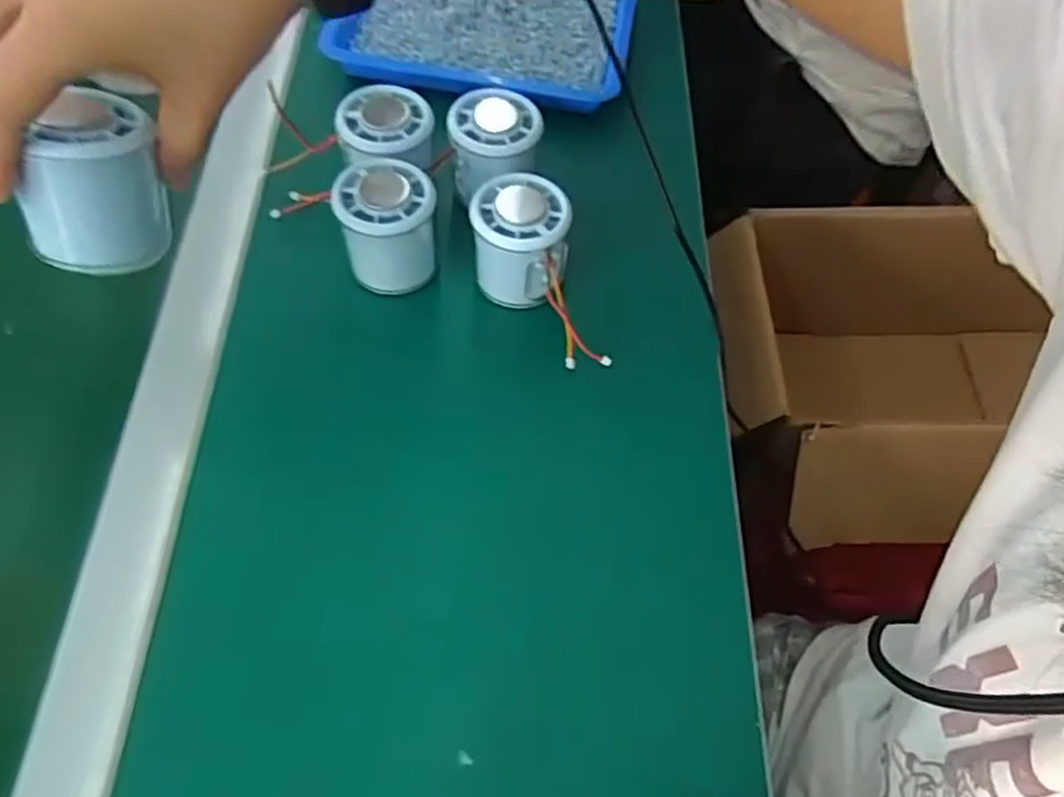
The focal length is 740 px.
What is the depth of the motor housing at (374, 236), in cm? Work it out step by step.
Edges: (380, 158), (380, 295)
Physical size: about 8.2 cm
Size in the image = 295 - 158 = 137 px
Distance = focal length * physical size / size in the image = 740 * 8.2 / 137 = 44.3 cm
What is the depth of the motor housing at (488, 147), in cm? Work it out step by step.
Edges: (467, 92), (466, 205)
Physical size: about 7.3 cm
Size in the image = sqrt((467 - 466)^2 + (205 - 92)^2) = 113 px
Distance = focal length * physical size / size in the image = 740 * 7.3 / 113 = 47.8 cm
